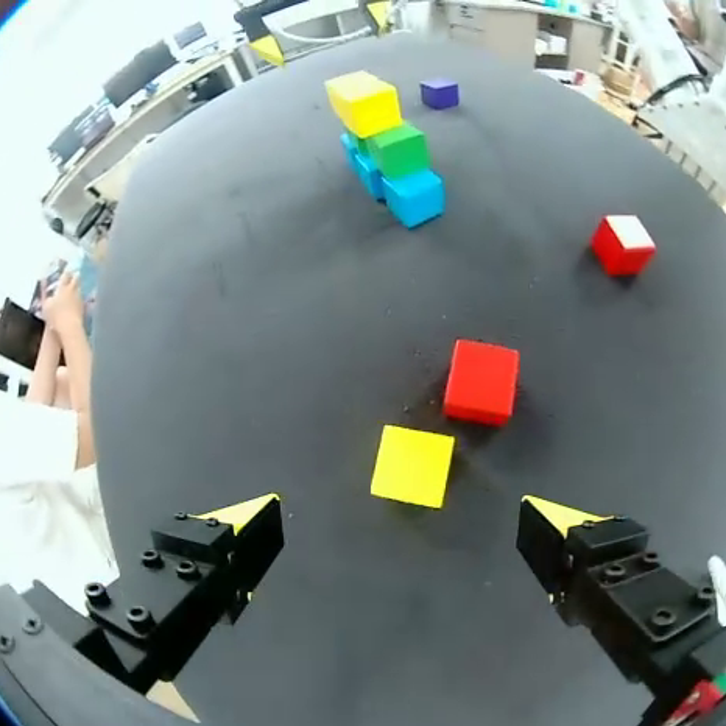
### How wide do my fingers need to spread to hold the loose yellow cube (cm)?
3.1 cm.

### How far is the loose yellow cube from where the picture was taken?
(a) 2.9 cm
(b) 13.3 cm
(c) 6.2 cm
b

